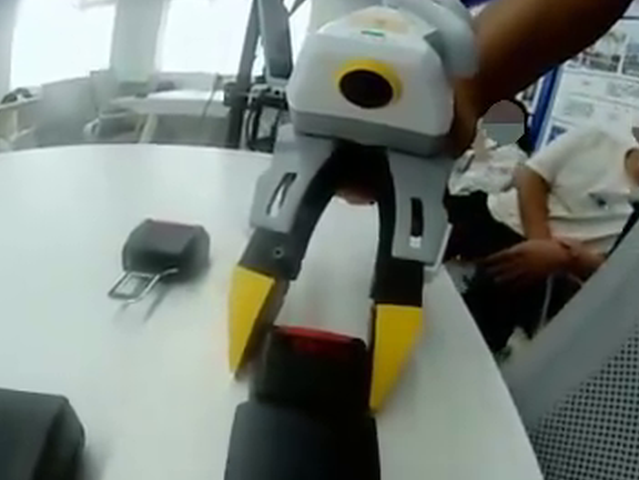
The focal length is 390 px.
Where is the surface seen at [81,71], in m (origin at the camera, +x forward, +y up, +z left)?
(3.628, 2.211, 2.647)

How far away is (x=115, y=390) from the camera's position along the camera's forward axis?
0.146 meters

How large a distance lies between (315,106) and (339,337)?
11.3 cm

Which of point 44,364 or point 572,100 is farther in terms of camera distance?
point 572,100

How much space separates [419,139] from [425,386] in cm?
12.9

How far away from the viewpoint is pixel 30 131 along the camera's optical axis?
7.100 feet

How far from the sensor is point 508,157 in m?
1.470

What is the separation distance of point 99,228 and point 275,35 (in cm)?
61.3

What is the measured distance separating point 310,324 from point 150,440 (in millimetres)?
117

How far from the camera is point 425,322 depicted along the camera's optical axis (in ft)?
0.821

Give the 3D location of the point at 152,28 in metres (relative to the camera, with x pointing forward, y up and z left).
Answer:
(3.548, 2.503, 1.715)

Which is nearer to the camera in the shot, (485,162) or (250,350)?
(250,350)

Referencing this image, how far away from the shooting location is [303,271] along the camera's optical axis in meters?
0.281

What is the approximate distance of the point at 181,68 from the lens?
12.390 feet

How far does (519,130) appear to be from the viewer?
146.3 cm

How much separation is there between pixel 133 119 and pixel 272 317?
228.8cm

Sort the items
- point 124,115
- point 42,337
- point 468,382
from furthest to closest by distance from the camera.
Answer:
point 124,115 > point 468,382 > point 42,337

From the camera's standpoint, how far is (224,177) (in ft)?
1.576

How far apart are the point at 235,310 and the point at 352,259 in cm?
15.7

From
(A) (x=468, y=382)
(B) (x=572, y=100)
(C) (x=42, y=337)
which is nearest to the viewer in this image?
(C) (x=42, y=337)

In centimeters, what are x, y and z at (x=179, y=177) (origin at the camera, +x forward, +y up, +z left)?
(46.2, 8.6, 17.2)

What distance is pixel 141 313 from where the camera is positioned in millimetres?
200

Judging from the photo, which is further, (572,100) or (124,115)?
(124,115)
